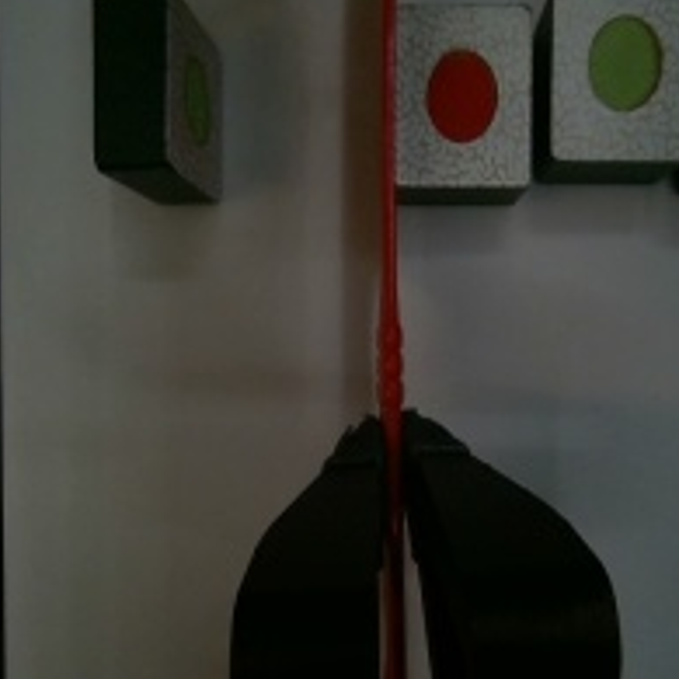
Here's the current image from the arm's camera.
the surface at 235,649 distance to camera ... 7.1 centimeters
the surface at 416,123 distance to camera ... 15.7 centimeters
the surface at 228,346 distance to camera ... 19.4 centimeters
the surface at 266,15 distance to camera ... 19.3 centimeters
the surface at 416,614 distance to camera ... 17.4 centimeters
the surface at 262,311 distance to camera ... 19.2 centimeters
